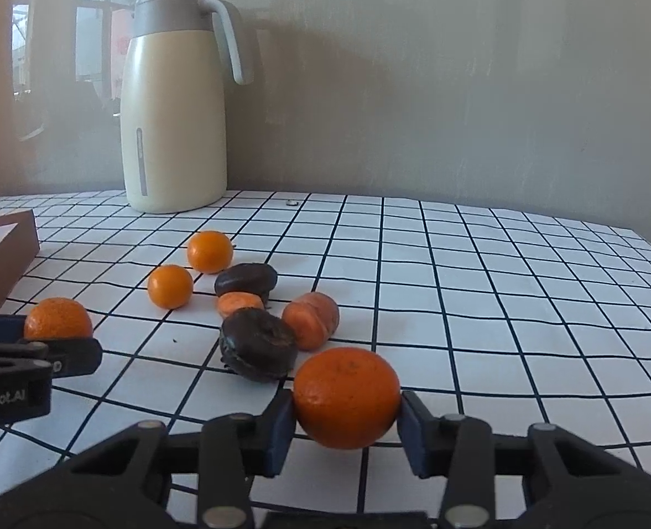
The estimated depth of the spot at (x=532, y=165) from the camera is 503 millimetres.
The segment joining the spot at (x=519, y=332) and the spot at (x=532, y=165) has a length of 339 millimetres.
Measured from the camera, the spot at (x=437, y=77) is 483 millimetres away.
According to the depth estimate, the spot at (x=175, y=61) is 402 millimetres from the camera.
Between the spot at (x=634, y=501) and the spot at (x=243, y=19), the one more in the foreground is the spot at (x=634, y=501).
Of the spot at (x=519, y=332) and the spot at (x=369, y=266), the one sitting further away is the spot at (x=369, y=266).
